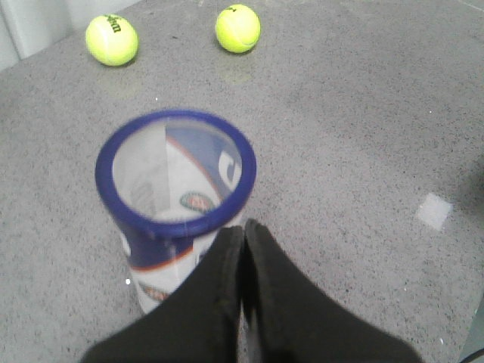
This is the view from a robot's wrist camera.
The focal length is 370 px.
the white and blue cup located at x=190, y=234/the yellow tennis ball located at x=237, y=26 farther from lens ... yellow tennis ball
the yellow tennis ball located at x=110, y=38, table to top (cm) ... 6.3
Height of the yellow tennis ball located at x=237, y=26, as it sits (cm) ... 6.2
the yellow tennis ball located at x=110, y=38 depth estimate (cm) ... 48.6
